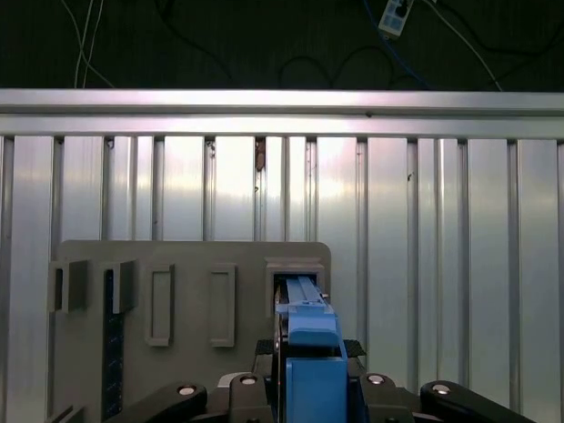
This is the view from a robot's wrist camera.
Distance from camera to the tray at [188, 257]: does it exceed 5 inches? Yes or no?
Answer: Yes
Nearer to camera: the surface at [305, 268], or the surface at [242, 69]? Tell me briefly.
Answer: The surface at [305, 268] is closest.
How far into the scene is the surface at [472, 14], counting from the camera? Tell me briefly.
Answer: That's 44.9 inches.
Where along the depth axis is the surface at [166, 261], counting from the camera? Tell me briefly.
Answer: It's 10.6 inches away.
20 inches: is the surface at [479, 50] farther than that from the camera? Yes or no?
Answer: Yes
